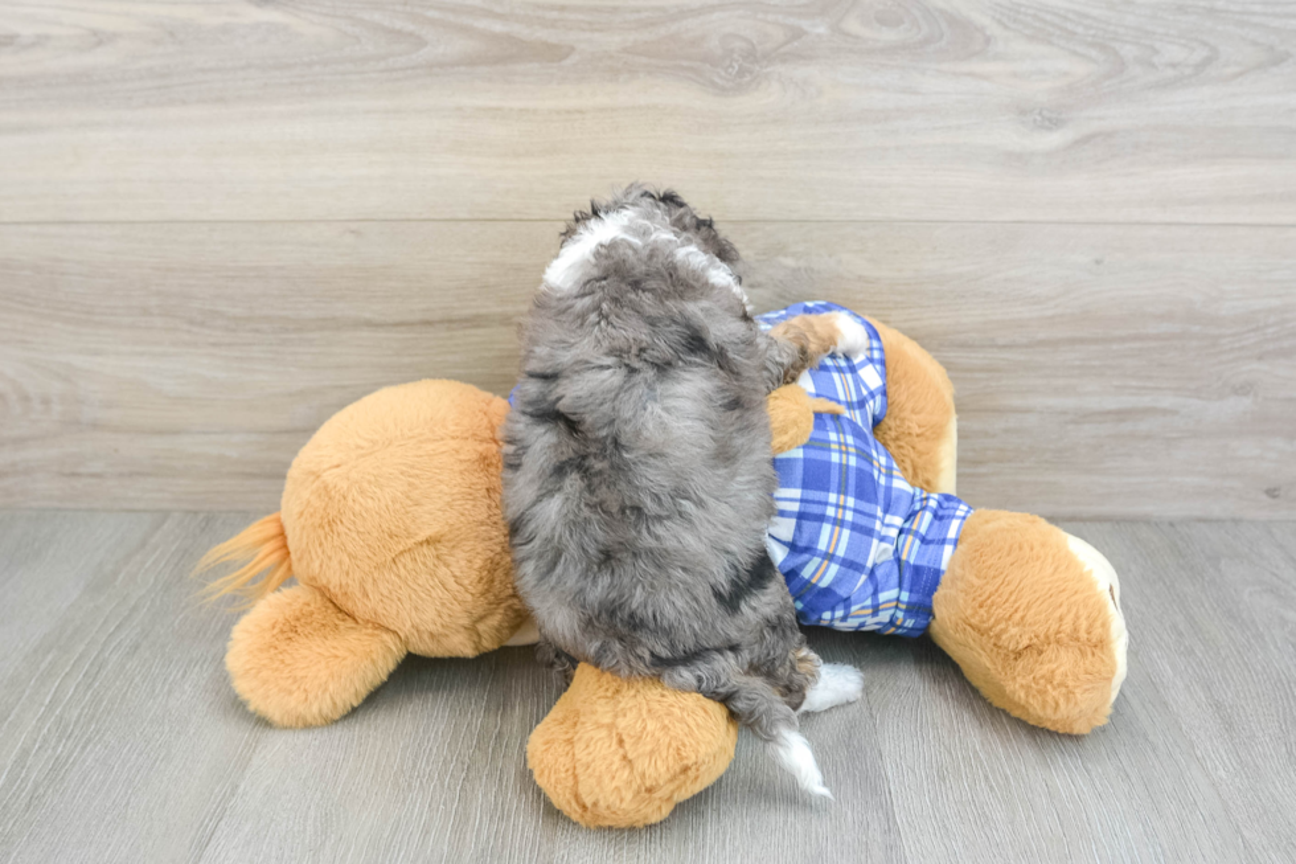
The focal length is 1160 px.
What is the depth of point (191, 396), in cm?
74.8
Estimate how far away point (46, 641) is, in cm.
66.8
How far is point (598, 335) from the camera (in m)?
0.52
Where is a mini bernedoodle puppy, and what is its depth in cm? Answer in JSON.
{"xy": [663, 471], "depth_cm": 51.1}
